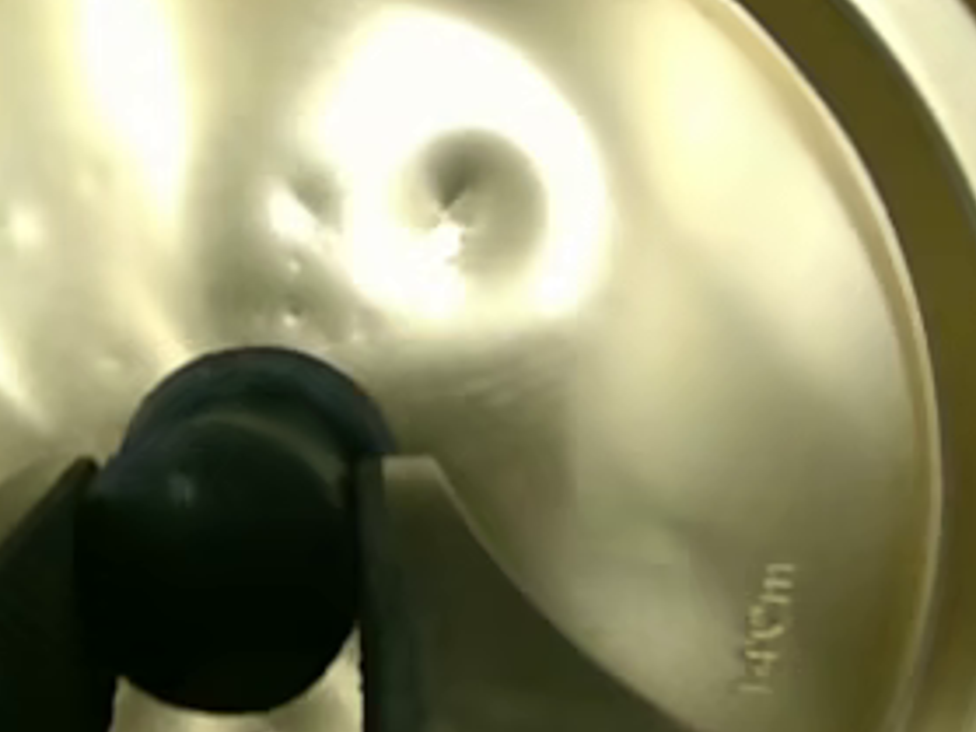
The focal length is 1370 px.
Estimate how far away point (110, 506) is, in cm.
11.8
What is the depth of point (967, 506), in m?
0.144
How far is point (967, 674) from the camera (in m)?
0.140
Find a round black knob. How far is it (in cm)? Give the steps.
Pixel: (232, 506)
Opposite edges: (195, 712), (255, 350)
Size in the image = sqrt((255 - 195)**2 + (712 - 350)**2) = 367 px
Actual size ~ 3.4 cm
Distance from the camera = focal length * actual size / size in the image = 1370 * 3.4 / 367 = 12.7 cm
